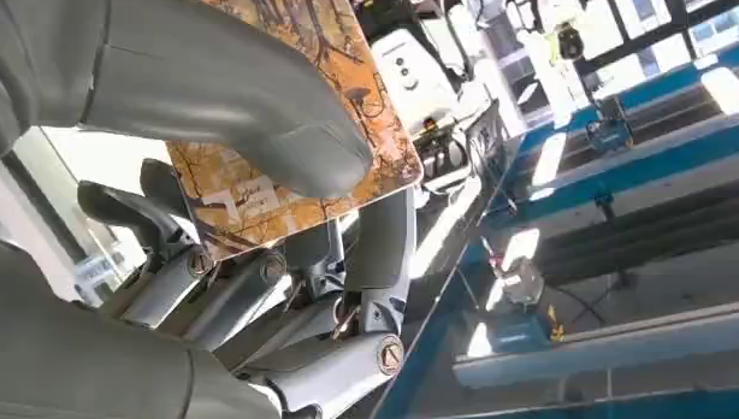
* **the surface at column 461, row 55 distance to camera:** 209.1 centimeters.
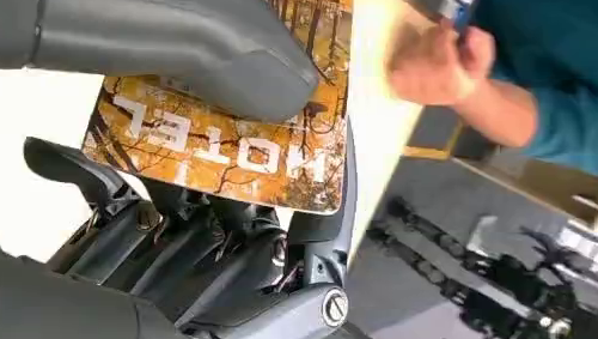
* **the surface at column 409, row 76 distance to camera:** 48.8 centimeters.
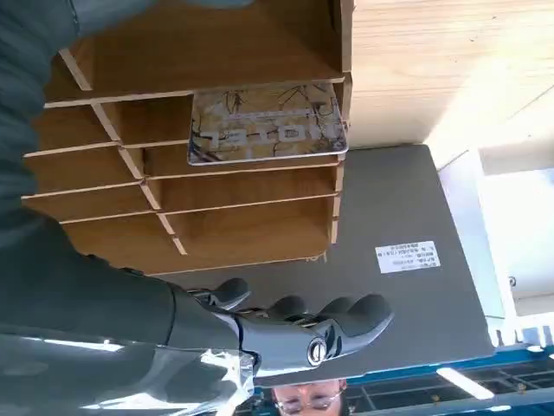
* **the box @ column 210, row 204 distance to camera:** 20.2 centimeters.
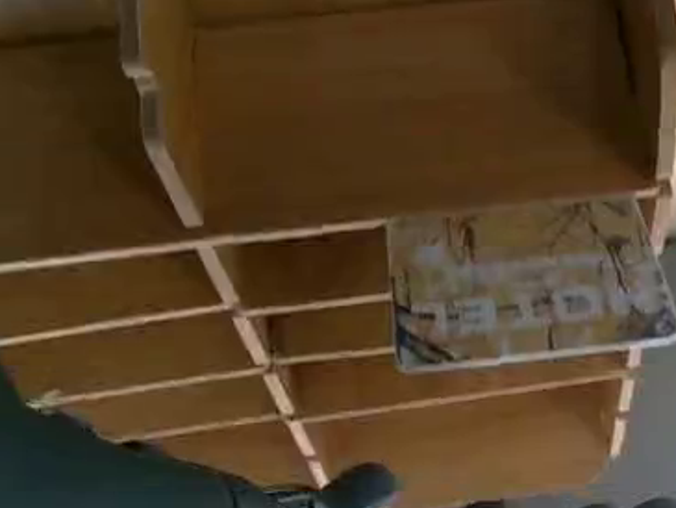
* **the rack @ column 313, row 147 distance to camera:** 17.1 centimeters.
